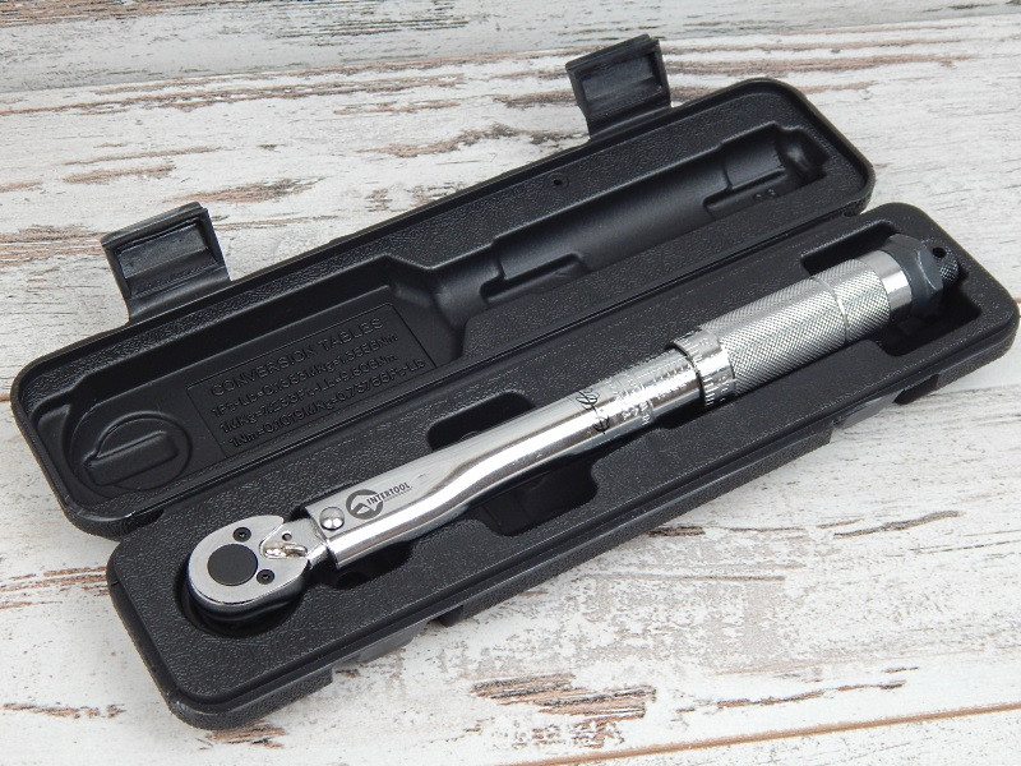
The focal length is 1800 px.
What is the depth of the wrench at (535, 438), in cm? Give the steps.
Edges: (191, 594), (938, 254)
Actual span parallel to the image plane ≈ 26.7 cm
Span in pixels = √((938 − 191)² + (594 − 254)²) = 821 px
Depth = focal length × actual span / span in pixels = 1800 × 26.7 / 821 = 58.5 cm
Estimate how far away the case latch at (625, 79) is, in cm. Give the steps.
Edges: (575, 99), (664, 64)
Actual span parallel to the image plane ≈ 3.6 cm
Span in pixels = √((664 − 575)² + (99 − 64)²) = 96 px
Depth = focal length × actual span / span in pixels = 1800 × 3.6 / 96 = 67.5 cm
